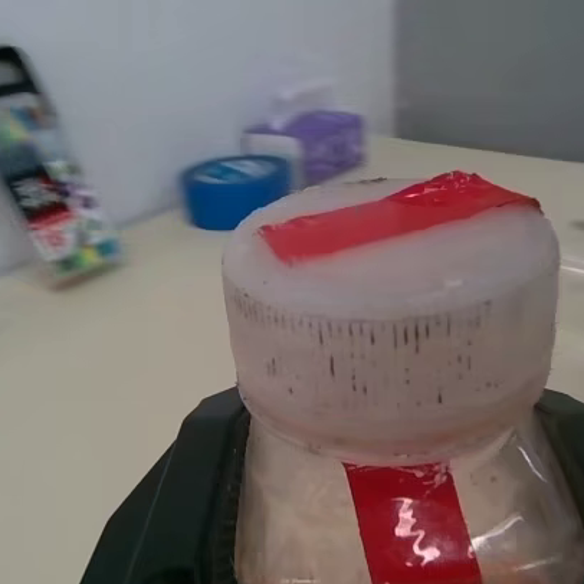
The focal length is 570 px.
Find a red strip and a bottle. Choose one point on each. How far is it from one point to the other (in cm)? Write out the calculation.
Red strip: at (455, 194), depth ≈ 7.1 cm
Bottle: at (413, 547), depth ≈ 6.3 cm
Offset across the image ≈ 4.2 cm
Depth offset = 7.1 − 6.3 = 0.8 cm
Straight-line distance = √(offset across the image² + depth offset²) = √(4.2² + 0.8²) = 4.3 cm
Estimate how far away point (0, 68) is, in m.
0.486
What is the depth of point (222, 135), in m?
0.683
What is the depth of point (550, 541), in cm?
6.5
